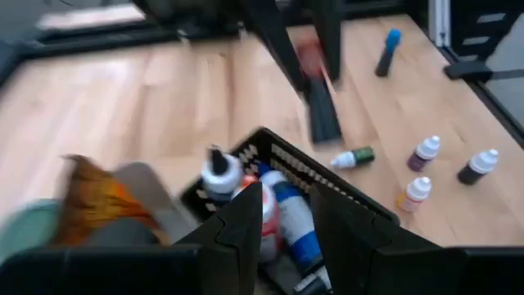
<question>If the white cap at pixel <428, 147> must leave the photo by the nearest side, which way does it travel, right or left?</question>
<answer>right</answer>
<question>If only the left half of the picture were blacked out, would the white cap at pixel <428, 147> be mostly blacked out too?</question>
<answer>no</answer>
